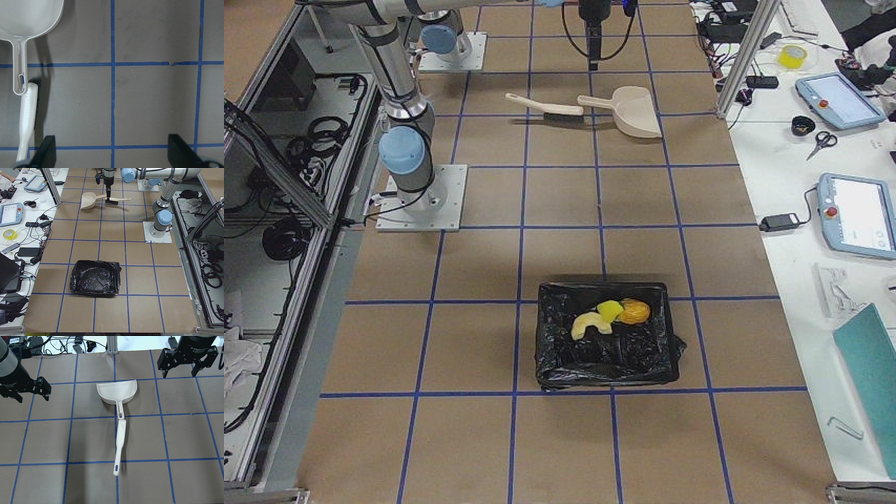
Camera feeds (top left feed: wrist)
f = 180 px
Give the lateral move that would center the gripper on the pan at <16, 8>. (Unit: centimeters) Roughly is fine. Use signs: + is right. -22
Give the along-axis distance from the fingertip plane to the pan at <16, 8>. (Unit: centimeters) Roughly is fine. 34
